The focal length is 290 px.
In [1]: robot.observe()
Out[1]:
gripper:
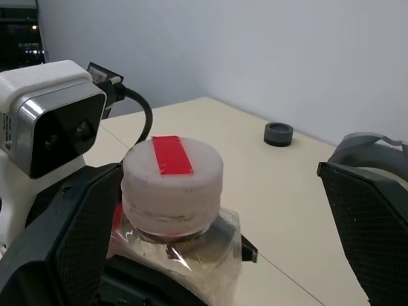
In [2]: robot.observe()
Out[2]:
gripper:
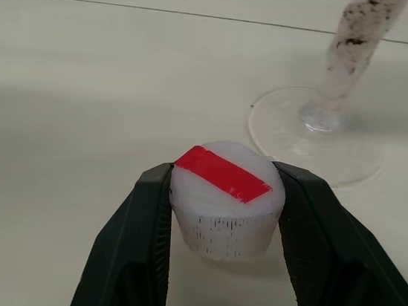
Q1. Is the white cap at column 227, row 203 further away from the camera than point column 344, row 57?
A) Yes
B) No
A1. B) No

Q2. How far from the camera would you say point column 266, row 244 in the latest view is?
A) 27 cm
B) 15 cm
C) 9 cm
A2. C) 9 cm

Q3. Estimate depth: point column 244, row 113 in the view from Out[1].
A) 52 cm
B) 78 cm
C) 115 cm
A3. B) 78 cm

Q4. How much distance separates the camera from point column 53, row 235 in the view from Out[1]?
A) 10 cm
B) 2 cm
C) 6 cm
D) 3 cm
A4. C) 6 cm

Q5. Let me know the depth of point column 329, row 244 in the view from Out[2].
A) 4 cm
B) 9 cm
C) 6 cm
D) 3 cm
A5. C) 6 cm

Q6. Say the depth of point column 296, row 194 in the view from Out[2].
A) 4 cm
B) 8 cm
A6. B) 8 cm

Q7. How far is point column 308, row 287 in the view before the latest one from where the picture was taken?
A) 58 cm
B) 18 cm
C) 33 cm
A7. C) 33 cm

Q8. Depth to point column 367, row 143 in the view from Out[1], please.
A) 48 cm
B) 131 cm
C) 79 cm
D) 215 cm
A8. A) 48 cm

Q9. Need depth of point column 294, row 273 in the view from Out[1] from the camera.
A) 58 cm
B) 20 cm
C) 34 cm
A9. C) 34 cm

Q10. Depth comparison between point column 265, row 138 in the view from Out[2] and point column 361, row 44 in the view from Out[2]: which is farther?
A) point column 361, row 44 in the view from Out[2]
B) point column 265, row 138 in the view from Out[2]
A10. B) point column 265, row 138 in the view from Out[2]

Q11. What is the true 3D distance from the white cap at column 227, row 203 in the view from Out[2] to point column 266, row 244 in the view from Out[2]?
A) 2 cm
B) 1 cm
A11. A) 2 cm

